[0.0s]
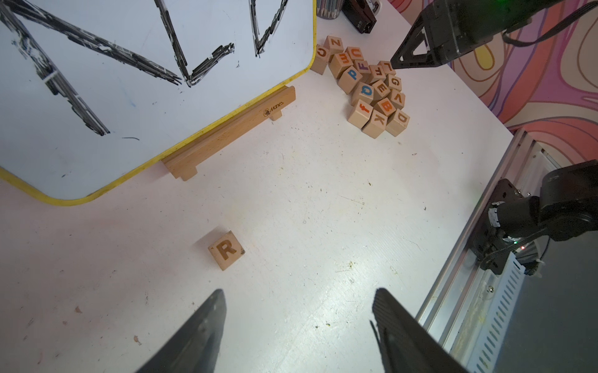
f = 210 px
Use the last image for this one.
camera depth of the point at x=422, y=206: 14.6 in
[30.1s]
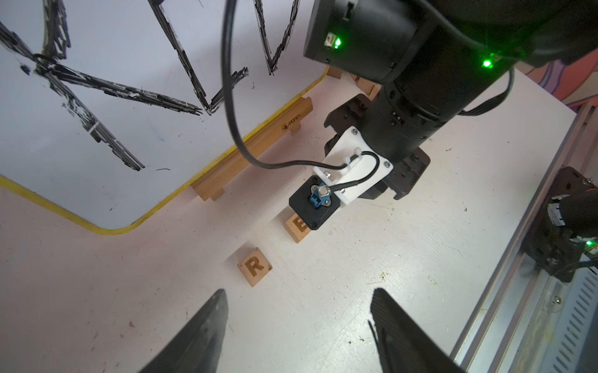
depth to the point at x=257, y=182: 12.2 in
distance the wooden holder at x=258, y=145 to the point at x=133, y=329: 9.6 in
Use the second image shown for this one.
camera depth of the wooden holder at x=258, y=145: 10.7 in
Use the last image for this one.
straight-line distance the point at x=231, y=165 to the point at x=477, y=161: 16.3 in
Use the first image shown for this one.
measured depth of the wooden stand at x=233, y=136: 10.2 in
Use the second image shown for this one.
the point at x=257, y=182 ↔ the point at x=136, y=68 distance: 7.0 in
